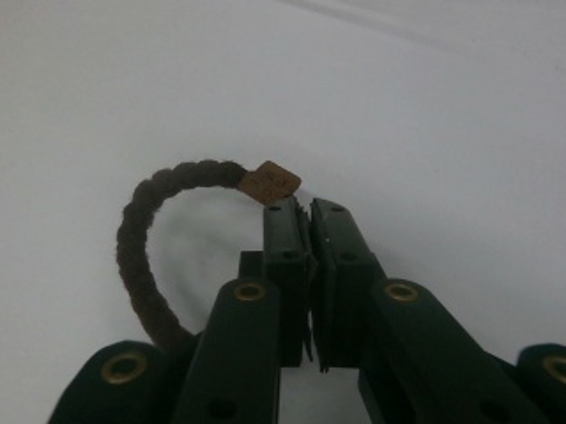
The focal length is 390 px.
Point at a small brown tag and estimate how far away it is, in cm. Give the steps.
Pixel: (269, 184)
Edges: (259, 200), (279, 167)
Size in the image = √((279 − 259)² + (200 − 167)²) = 39 px
Real size ≈ 1.3 cm
Distance from the camera = focal length × real size / size in the image = 390 × 1.3 / 39 = 13.0 cm
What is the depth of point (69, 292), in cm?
13.4
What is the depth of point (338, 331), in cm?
7.8
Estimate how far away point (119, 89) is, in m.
0.177
